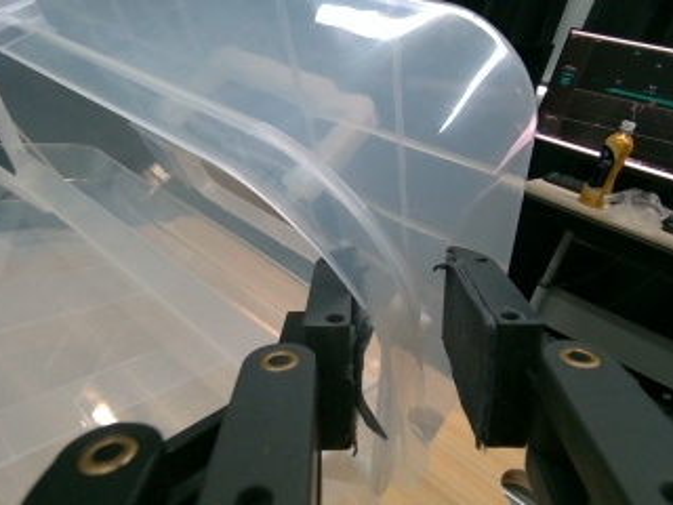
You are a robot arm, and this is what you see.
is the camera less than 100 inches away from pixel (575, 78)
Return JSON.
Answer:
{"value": true}
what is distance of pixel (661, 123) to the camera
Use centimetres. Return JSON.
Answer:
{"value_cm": 128.4}
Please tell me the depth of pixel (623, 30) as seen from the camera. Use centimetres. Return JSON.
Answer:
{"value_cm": 131.7}
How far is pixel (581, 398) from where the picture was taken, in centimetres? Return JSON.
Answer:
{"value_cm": 5.9}
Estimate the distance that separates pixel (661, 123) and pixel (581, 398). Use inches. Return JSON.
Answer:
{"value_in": 62.4}
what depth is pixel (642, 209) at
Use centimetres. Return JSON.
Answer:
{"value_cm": 108.5}
